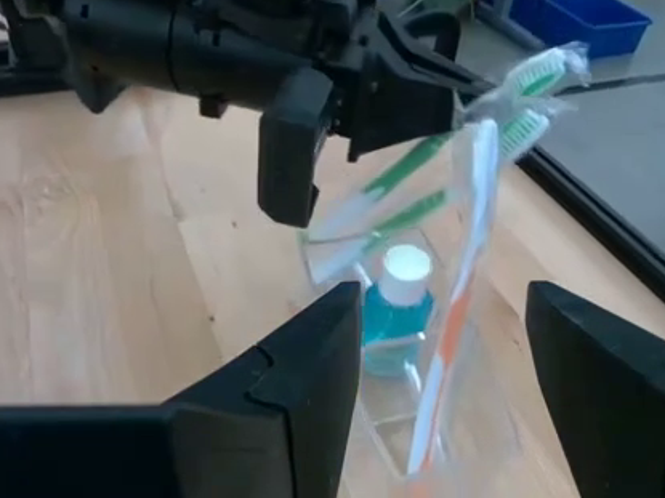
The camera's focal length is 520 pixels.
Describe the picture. Black robot grippers are working over a wooden table with wrapped toothbrushes and a small bottle of blue liquid in a clear holder.
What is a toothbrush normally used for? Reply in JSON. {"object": "toothbrush", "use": "cleaning teeth"}
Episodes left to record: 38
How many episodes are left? There are 38 episodes left to record.
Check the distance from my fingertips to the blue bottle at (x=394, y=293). 14.1 cm
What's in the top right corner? It's a blue plastic bin.
